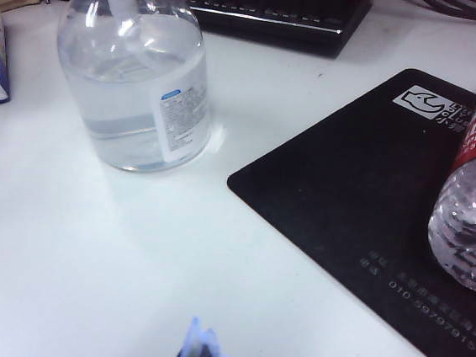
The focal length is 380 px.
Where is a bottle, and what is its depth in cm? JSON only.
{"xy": [131, 55], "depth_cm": 19.8}
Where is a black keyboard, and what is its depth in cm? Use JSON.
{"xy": [316, 25], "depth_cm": 32.3}
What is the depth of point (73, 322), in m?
0.185
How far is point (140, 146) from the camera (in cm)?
23.4
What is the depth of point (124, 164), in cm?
24.7
